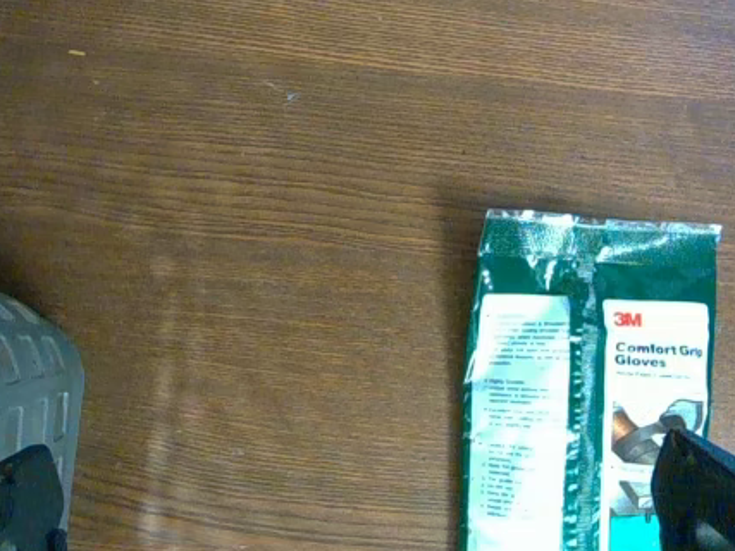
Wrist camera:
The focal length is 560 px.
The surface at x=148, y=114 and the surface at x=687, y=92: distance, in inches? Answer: about 12.2 inches
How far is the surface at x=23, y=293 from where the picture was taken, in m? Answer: about 0.308 metres
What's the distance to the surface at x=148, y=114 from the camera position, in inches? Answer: about 12.5 inches
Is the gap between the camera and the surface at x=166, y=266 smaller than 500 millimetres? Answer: yes
